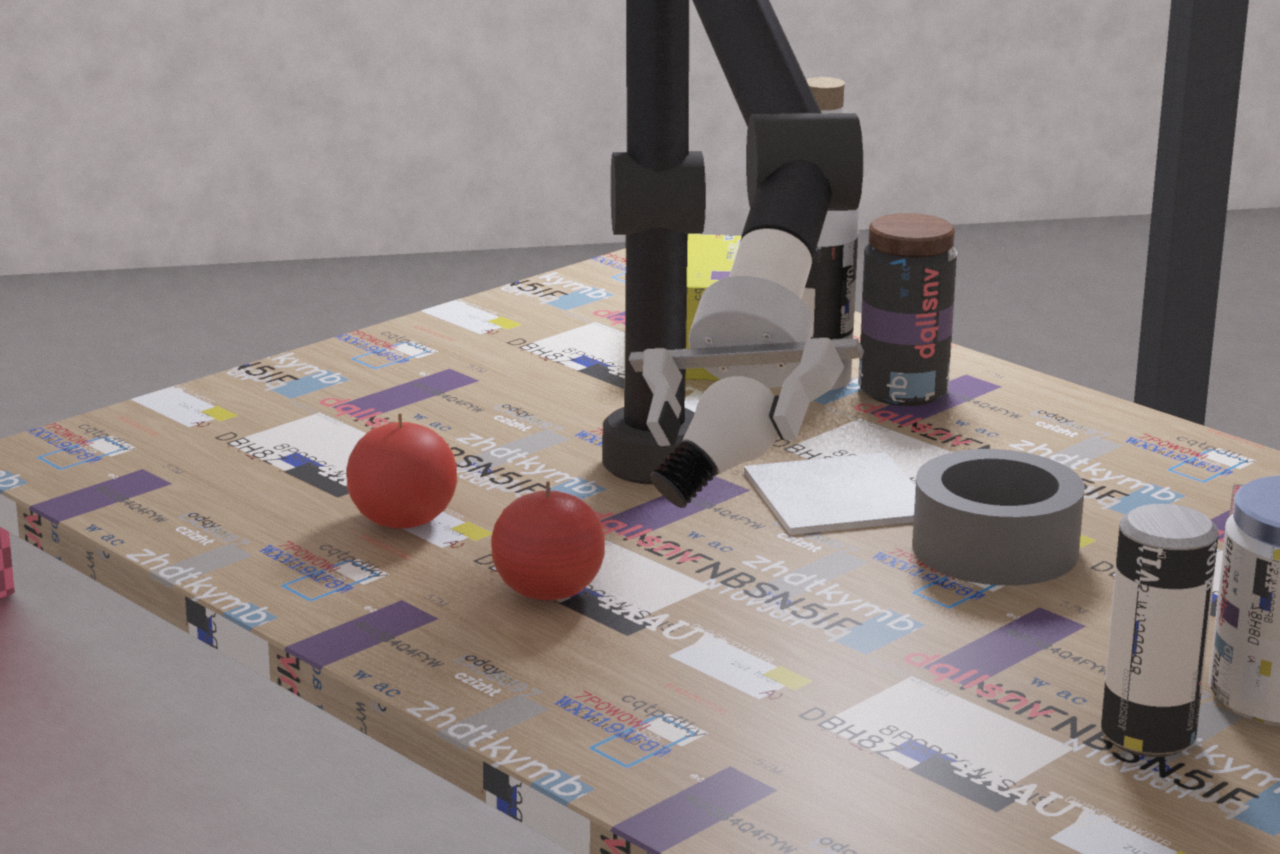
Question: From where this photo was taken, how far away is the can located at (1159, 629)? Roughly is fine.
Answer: Roughly 1.4 m.

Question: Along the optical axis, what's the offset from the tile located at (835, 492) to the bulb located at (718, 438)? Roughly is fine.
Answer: Something like -0.4 m.

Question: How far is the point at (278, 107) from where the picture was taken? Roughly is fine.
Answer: Roughly 4.2 m from the viewpoint.

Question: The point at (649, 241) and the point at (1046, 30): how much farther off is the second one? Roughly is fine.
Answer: Something like 2.7 m.

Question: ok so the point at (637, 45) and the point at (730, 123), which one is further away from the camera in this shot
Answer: I'd go with the point at (730, 123).

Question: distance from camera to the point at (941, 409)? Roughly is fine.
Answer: Approximately 1.9 m.

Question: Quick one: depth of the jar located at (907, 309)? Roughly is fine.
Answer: 1.8 m or so.

